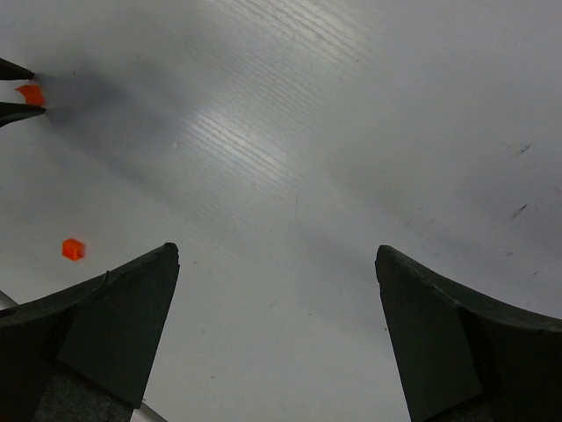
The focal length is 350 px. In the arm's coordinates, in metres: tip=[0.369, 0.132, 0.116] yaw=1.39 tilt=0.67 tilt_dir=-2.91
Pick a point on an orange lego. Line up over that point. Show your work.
Orange lego: pixel (73, 250)
Going straight down, the gripper lands at: (326, 197)
Offset right in the picture: about -0.242 m
Offset up in the picture: about -0.068 m
Picture right, in the arm's axes = (cos(yaw), sin(yaw)) = (cos(1.39), sin(1.39)) = (0.180, 0.984)
Picture up, in the arm's axes = (-sin(yaw), cos(yaw)) = (-0.984, 0.180)
Move = offset right * picture right + offset up * picture up = -0.242 * (0.180, 0.984) + (-0.068) * (-0.984, 0.180) = (0.023, -0.250) m
New position = tip + move = (0.369, 0.132) + (0.023, -0.250) = (0.392, -0.118) m
Length of the move = sqrt(0.023^2 + (-0.250)^2) = 0.251 m
Lined up before moving (within 0.02 m)? 0.251 >= 0.02, so no
